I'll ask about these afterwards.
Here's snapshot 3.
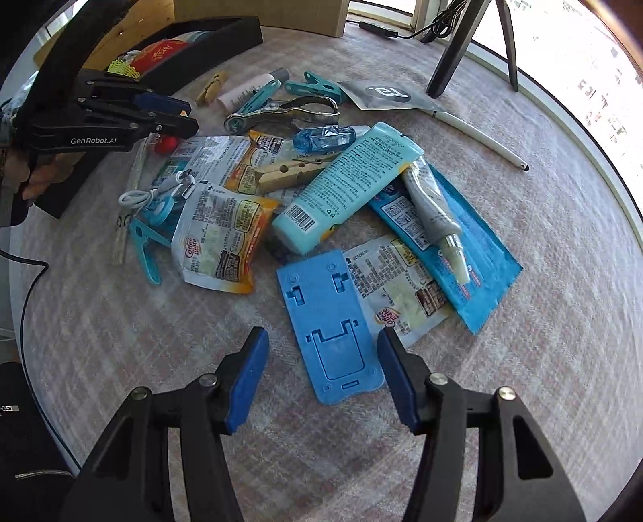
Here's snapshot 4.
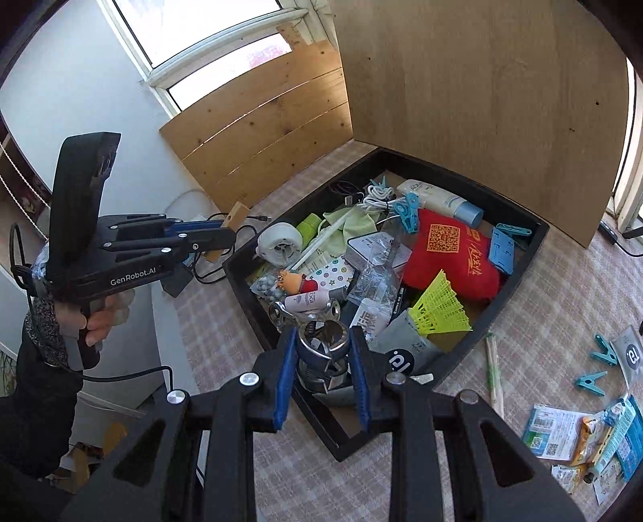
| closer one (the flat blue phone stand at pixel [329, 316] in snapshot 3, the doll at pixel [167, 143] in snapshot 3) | the flat blue phone stand |
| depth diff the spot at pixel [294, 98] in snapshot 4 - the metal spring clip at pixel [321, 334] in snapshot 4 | 33.8 centimeters |
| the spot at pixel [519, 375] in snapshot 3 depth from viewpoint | 11.3 centimeters |
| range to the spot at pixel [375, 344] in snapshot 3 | 12.0 centimeters |
